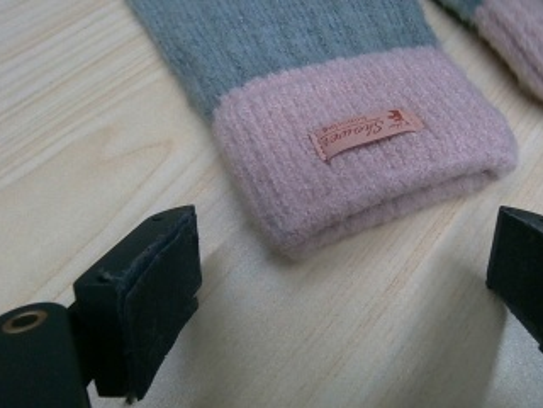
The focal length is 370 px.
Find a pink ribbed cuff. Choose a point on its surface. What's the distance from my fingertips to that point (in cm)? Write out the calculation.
Where the fingertips would meet: pixel (343, 228), depth ≈ 11.4 cm
Pink ribbed cuff: pixel (318, 199), depth ≈ 9.7 cm
Ahead = object depth - fingertip depth = 9.7 - 11.4 = -1.7 cm
Right of the fingertips ≈ -0.8 cm
Down from the fingertips ≈ -0.9 cm
Straight-line distance = sqrt(ahead^2 + right^2 + down^2) = sqrt((-1.7)^2 + (-0.8)^2 + (-0.9)^2) = 2.1 cm
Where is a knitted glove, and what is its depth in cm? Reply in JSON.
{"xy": [316, 75], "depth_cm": 12.1}
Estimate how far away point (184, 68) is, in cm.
13.4
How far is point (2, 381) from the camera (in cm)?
4.7
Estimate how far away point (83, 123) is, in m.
0.129
